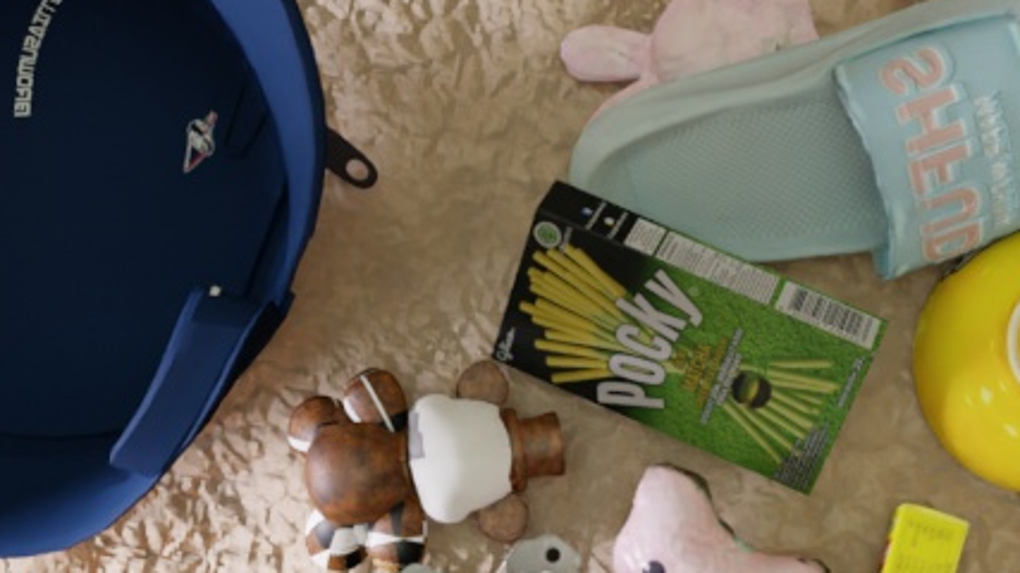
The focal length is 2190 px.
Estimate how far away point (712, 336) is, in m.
0.896
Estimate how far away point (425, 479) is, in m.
0.892
